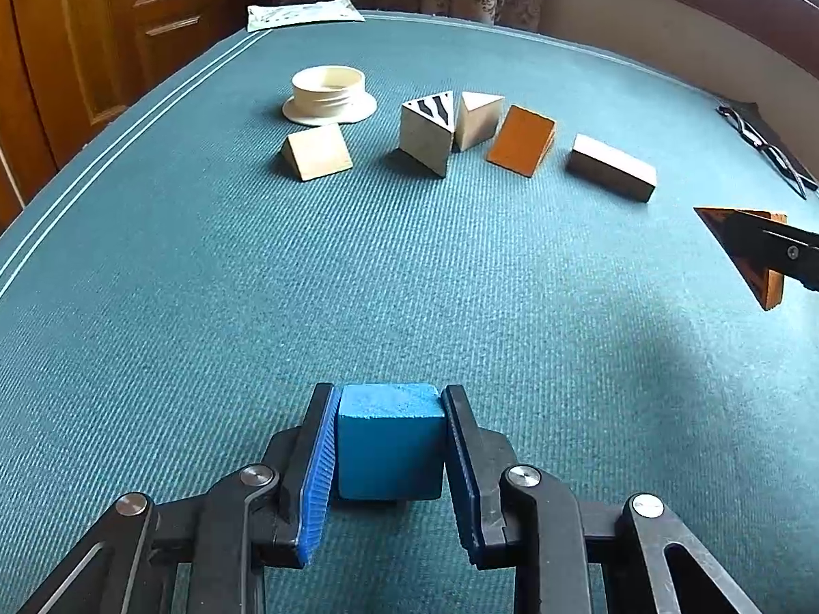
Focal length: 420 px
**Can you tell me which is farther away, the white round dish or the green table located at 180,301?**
The white round dish is deeper.

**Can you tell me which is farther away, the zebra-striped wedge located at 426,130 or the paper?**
The paper is deeper.

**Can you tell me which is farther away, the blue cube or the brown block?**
The brown block is deeper.

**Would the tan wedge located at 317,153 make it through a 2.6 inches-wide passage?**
Yes

